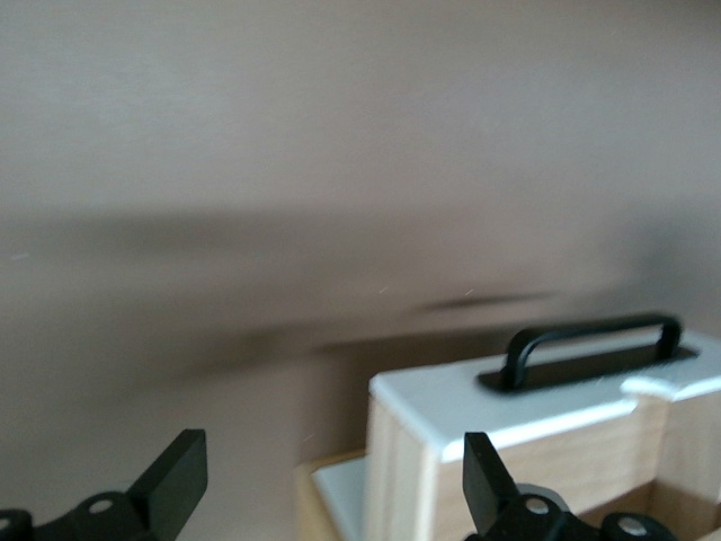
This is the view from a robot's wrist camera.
### How would the gripper need to translate, in its own coordinates, for its tips to touch the black bar handle at x=532, y=337 (metres)?
From the current fingertip position, the black bar handle at x=532, y=337 is reached by moving 0.117 meters right, 0.013 meters up and 0.113 meters forward.

